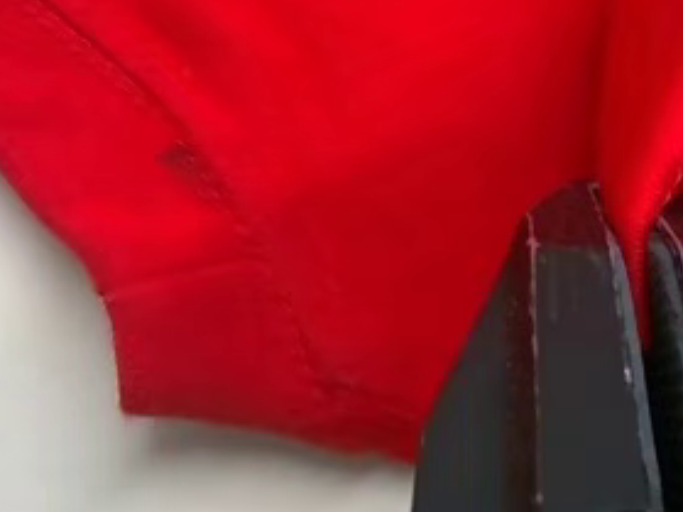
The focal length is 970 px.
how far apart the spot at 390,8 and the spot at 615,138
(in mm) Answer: 34 mm
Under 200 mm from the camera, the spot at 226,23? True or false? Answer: true
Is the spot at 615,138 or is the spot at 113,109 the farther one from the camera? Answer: the spot at 113,109
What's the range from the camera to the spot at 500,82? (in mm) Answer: 107 mm
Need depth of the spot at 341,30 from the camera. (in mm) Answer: 112 mm
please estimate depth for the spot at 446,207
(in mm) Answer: 104 mm
